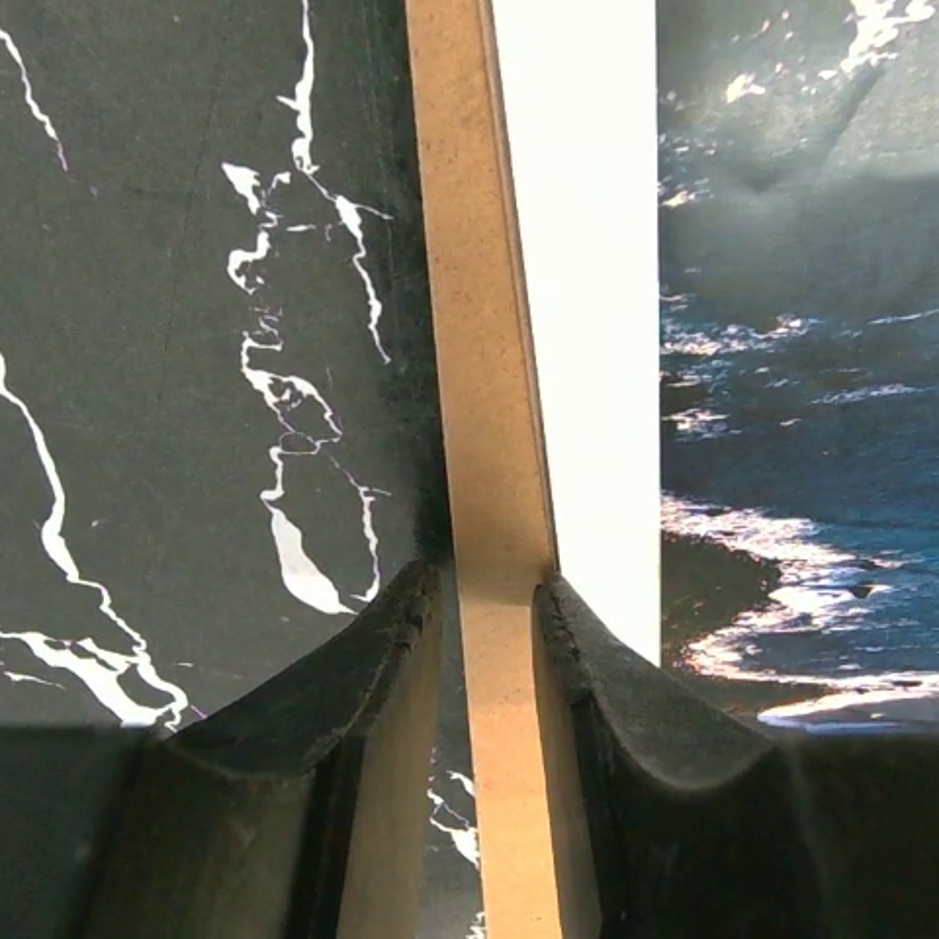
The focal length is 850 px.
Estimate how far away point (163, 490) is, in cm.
14.1
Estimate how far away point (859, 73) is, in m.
0.096
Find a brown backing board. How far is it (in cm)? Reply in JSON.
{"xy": [480, 313], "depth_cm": 11.7}
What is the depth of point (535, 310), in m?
0.116
